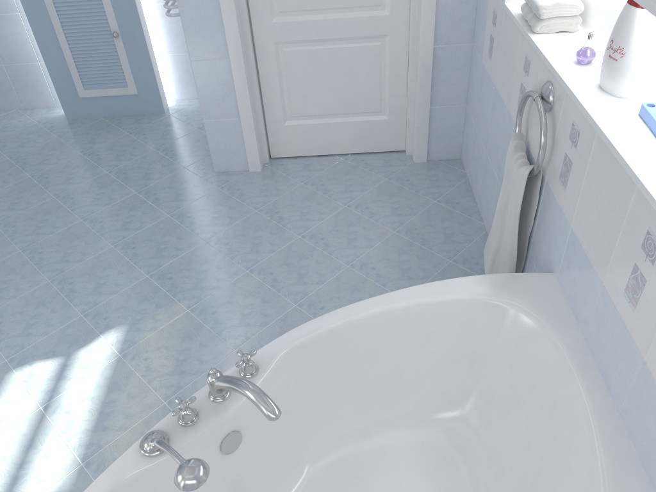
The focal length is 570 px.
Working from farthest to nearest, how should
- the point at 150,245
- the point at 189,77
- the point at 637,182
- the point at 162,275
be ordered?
1. the point at 189,77
2. the point at 150,245
3. the point at 162,275
4. the point at 637,182

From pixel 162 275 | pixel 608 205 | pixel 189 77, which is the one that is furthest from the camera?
pixel 189 77

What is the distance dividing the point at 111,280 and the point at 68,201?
2.64 ft

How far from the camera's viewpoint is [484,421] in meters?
1.87

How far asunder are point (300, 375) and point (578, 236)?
0.93 m

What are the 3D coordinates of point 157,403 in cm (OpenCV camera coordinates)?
(-64, 59, 212)

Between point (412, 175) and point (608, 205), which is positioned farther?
point (412, 175)

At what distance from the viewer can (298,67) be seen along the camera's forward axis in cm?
304

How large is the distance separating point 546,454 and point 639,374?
387 mm

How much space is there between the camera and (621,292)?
142 cm

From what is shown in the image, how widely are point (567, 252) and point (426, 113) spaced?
1526mm

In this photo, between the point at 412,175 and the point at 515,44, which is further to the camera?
the point at 412,175

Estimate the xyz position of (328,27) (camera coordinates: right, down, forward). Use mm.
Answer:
(2, -1117, 2901)

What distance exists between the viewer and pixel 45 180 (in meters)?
3.37

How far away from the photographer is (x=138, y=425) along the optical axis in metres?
2.05

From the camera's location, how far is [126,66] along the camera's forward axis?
12.2 ft

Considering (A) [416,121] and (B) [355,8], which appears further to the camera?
(A) [416,121]

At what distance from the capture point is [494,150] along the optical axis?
2537 mm

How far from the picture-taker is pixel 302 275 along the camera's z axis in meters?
2.60

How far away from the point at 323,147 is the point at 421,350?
1767 mm

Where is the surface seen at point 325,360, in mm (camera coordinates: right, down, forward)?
(-9, 363, 1794)

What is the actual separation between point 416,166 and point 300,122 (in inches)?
27.9

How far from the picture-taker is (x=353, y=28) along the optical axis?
2.91 m
